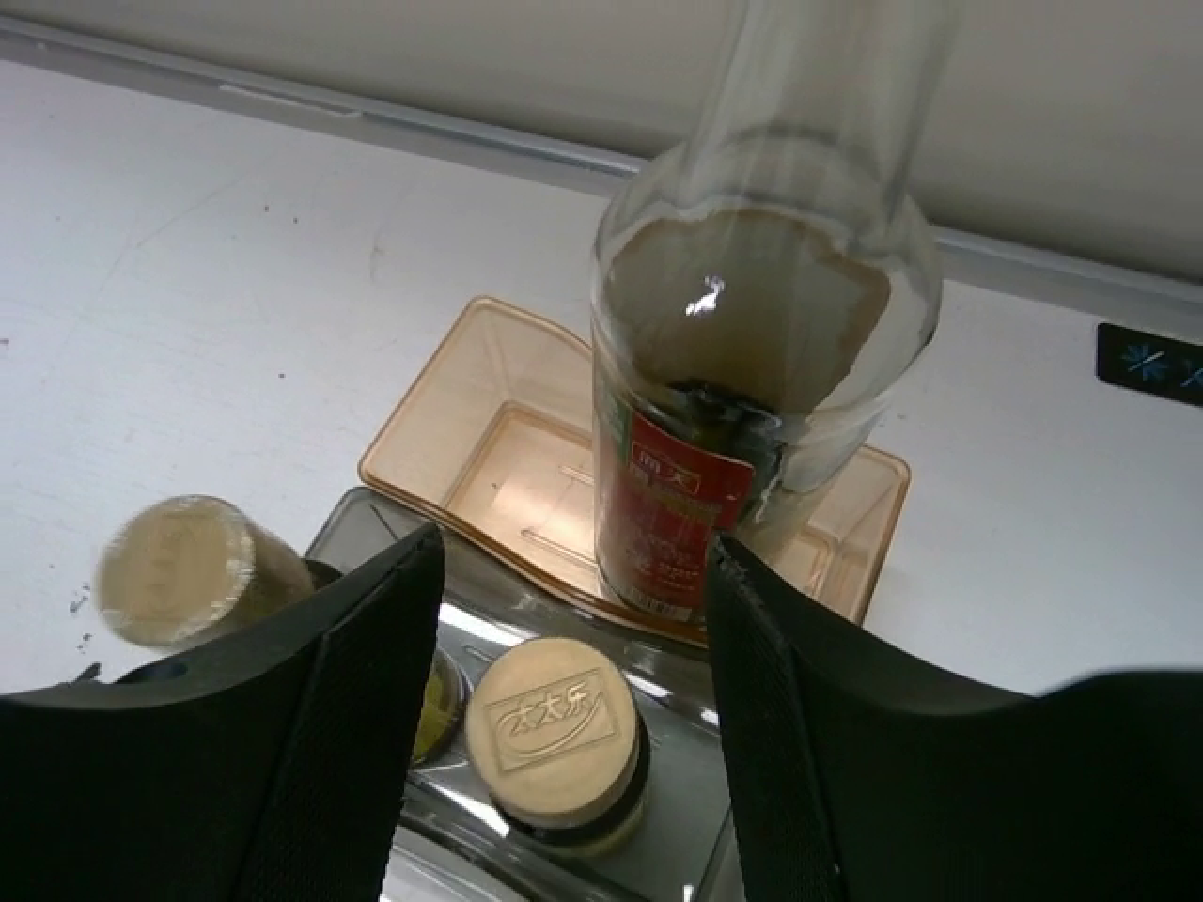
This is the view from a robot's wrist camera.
Can the hand, opened 1 centimetre, get around the brown embossed cap located at <553, 722>?
a) No
b) Yes
a)
What's the camera's distance to the brownish tray located at <485, 446>?
a) 19.0 centimetres
b) 30.8 centimetres
b)
Depth of the brown embossed cap located at <553, 722> from the viewer?
a) 41.9 centimetres
b) 11.6 centimetres
c) 22.0 centimetres
d) 6.1 centimetres
b)
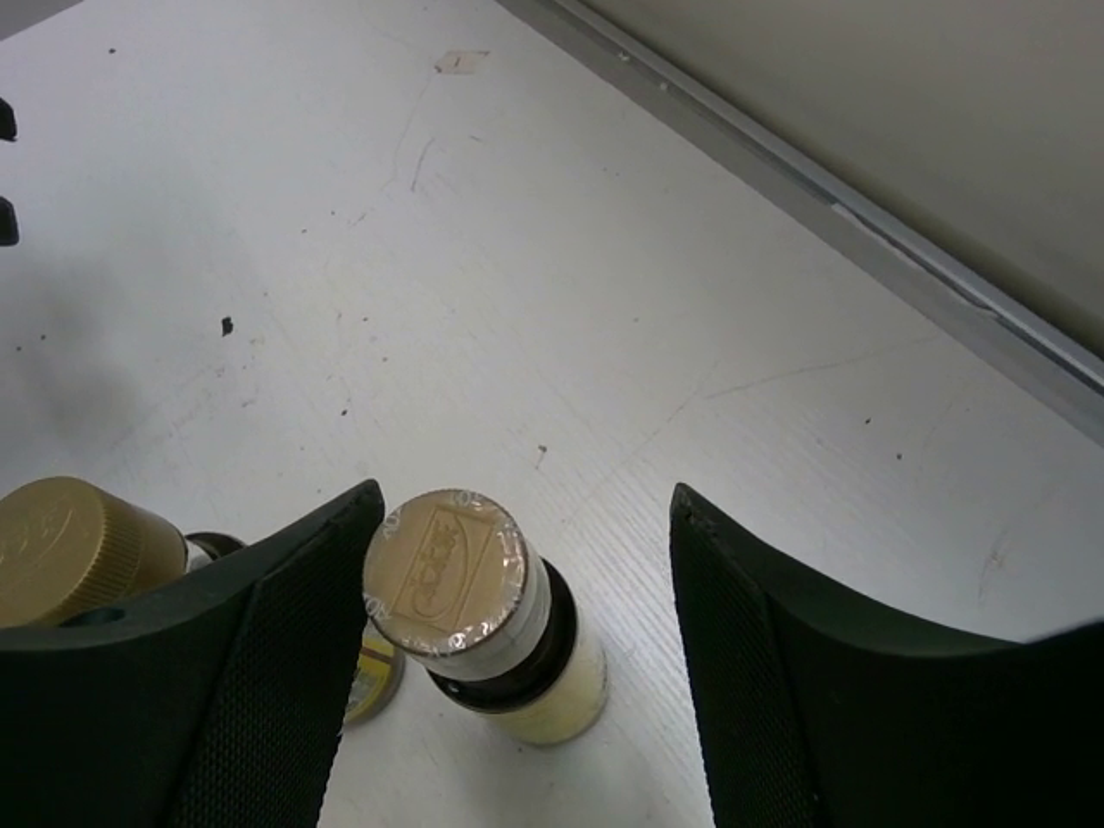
What's the camera's distance to the brown embossed cap located at <454, 582>?
a) 10.8 centimetres
b) 7.6 centimetres
c) 21.5 centimetres
d) 15.2 centimetres
a)
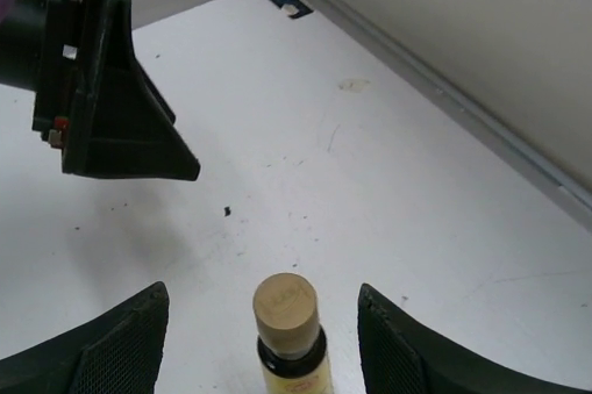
What's the camera's distance to the brown embossed cap located at <284, 303>?
a) 19.6 centimetres
b) 9.5 centimetres
c) 40.4 centimetres
a)
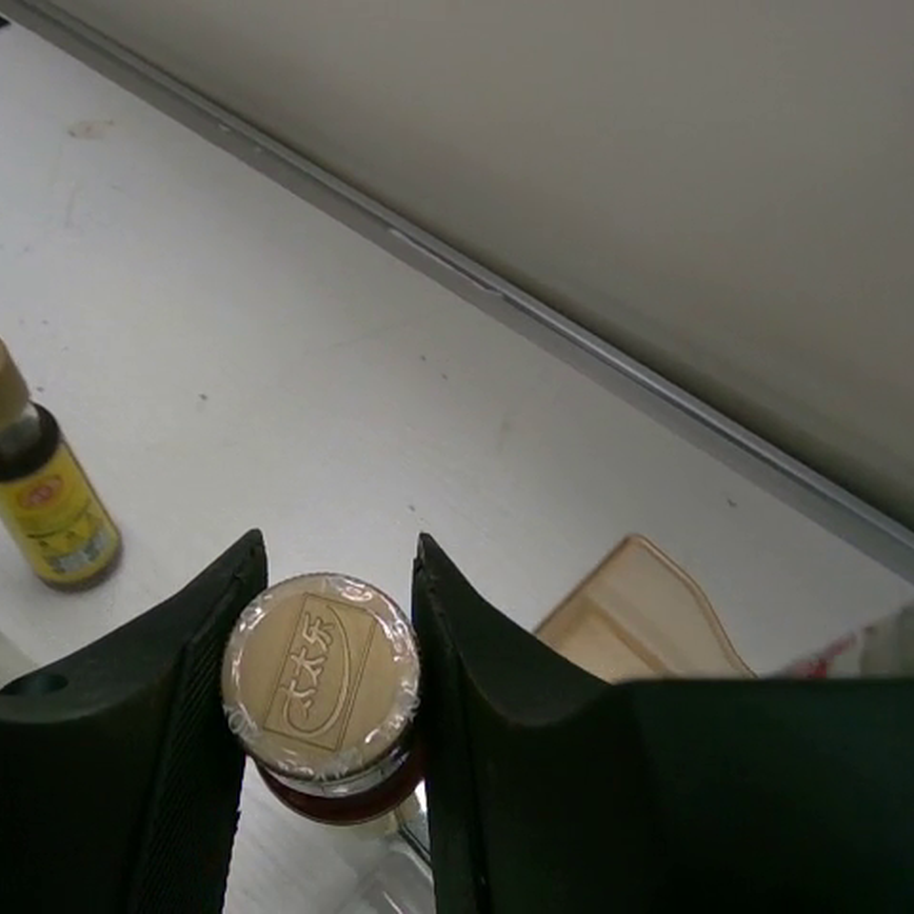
What's the camera's distance to the brown embossed cap located at <320, 671>?
a) 41.6 centimetres
b) 4.9 centimetres
c) 10.0 centimetres
d) 20.4 centimetres
c)
